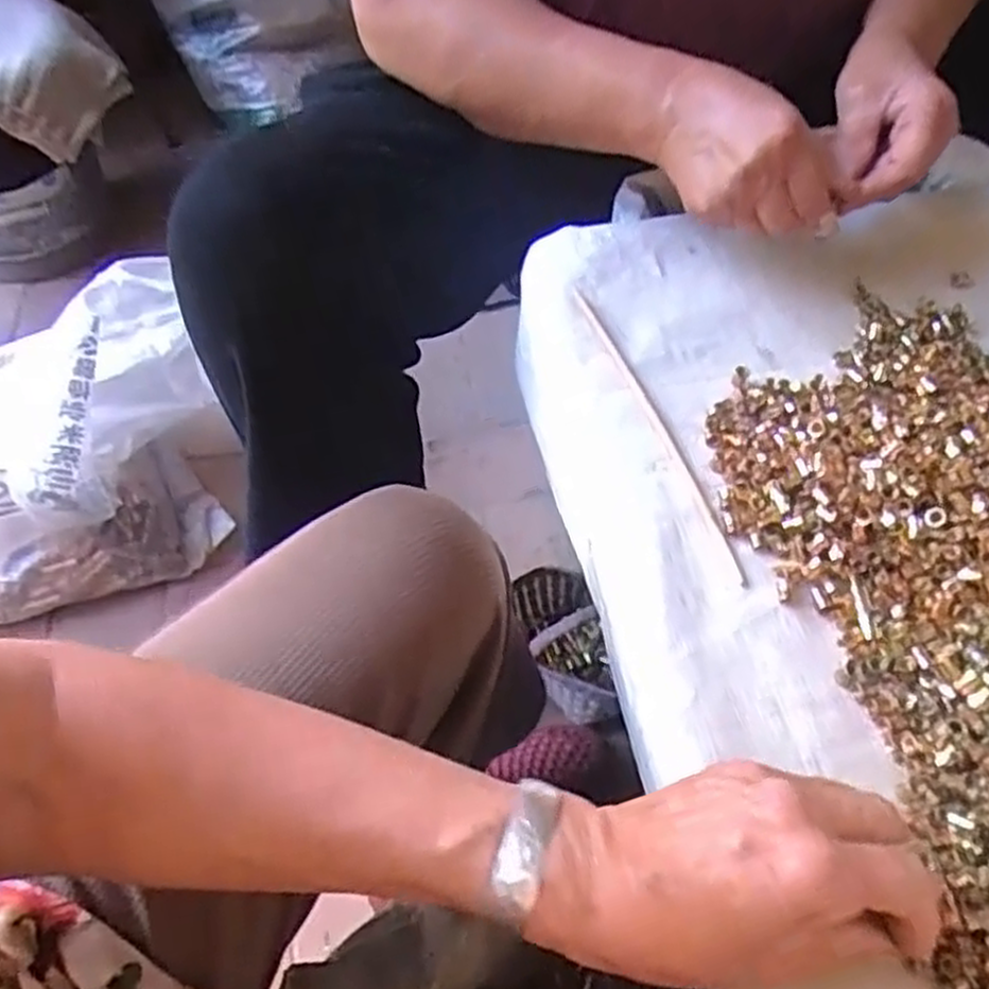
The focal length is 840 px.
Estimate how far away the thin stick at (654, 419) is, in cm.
49.5
